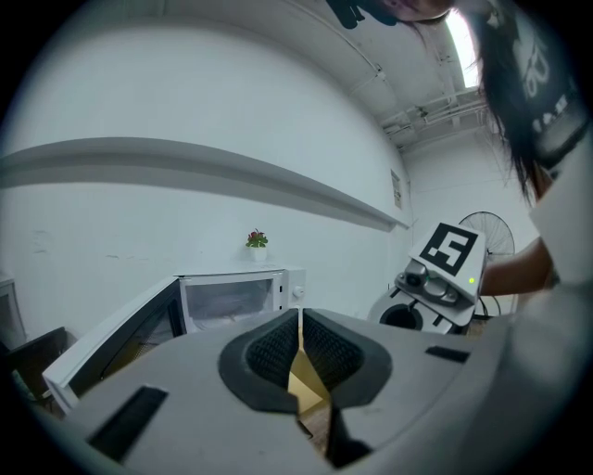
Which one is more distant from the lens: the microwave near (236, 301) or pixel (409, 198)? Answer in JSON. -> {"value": "pixel (409, 198)"}
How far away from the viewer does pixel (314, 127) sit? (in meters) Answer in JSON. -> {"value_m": 0.850}
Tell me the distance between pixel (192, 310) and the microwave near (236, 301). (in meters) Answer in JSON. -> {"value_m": 0.201}
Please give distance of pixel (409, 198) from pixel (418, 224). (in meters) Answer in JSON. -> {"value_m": 0.517}
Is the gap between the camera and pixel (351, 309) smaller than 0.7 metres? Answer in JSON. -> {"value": false}
